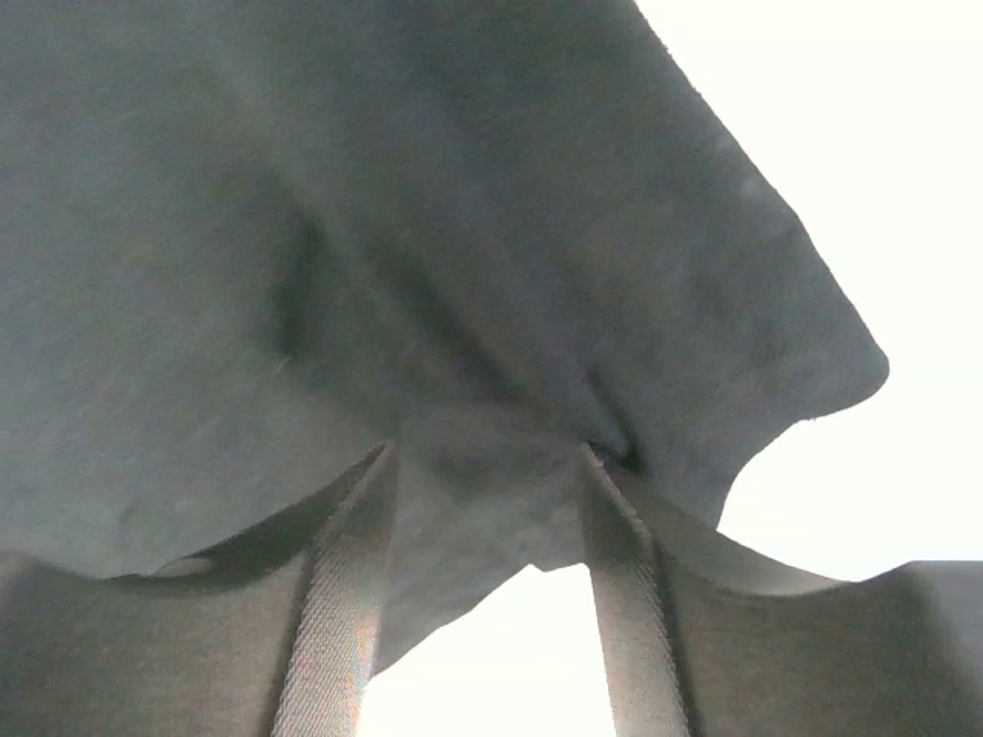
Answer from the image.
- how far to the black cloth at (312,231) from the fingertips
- 7 centimeters
